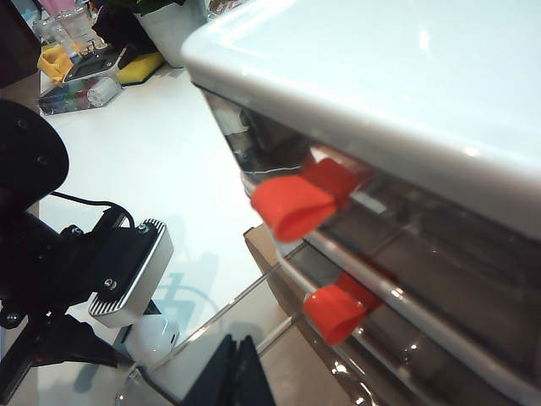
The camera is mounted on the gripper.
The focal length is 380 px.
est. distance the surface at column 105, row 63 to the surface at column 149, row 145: 18.2 inches
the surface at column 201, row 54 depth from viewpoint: 4.4 inches
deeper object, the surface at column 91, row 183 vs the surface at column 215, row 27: the surface at column 91, row 183
